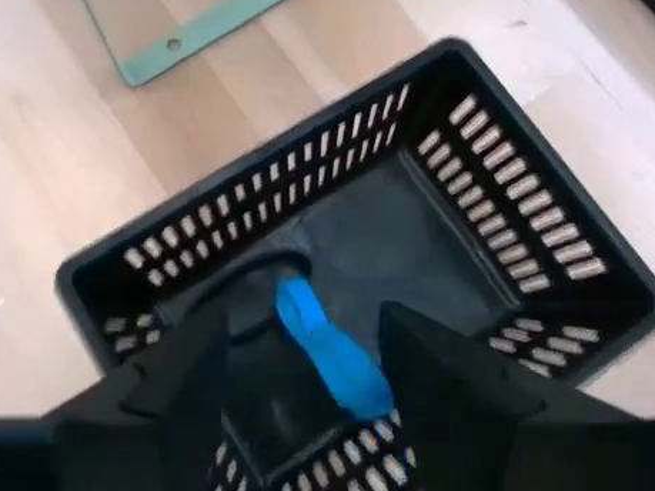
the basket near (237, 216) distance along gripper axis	7 cm.
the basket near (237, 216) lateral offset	Left: 2 cm.
